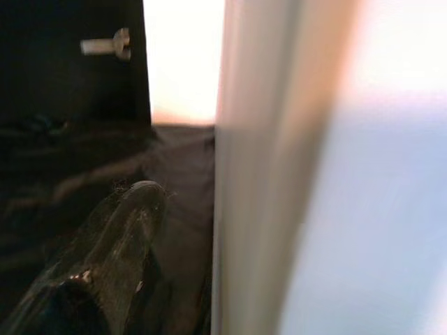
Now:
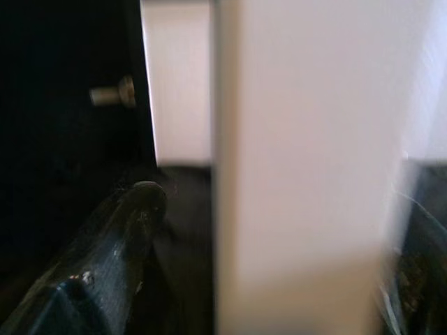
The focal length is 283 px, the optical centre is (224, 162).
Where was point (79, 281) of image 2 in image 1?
on the gripper
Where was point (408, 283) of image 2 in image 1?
out of view
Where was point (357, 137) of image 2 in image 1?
out of view
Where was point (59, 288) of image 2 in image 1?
on the gripper
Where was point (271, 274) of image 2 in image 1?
out of view
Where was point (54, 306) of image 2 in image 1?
on the gripper
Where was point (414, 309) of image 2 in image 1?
out of view
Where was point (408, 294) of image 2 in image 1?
out of view
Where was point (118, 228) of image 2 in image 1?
on the gripper
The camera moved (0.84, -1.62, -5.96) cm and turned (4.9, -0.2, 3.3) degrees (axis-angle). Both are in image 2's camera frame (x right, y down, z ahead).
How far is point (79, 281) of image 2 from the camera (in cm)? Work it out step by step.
Match in image 1: it moves with the camera, so can't triangulate
Depth: about 5.7 cm
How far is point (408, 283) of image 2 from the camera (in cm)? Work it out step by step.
Match in image 1: out of view, so can't triangulate
Depth: about 6.9 cm
